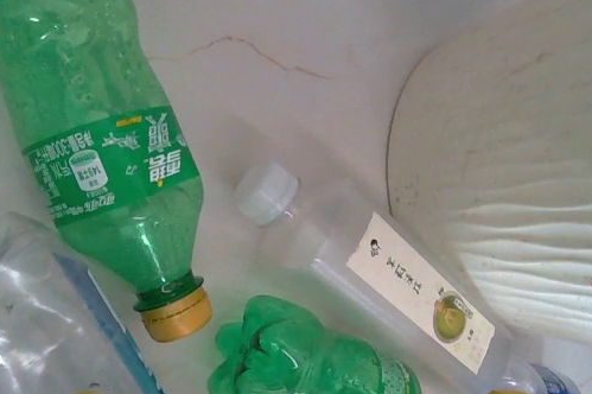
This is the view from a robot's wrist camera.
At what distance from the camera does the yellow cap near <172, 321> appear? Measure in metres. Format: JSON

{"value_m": 0.196}

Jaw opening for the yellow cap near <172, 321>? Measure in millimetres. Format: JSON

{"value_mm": 16}

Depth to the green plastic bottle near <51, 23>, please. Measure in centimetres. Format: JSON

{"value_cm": 16.3}

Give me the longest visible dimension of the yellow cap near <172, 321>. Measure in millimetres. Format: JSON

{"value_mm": 29}

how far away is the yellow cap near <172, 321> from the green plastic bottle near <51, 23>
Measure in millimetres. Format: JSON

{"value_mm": 121}

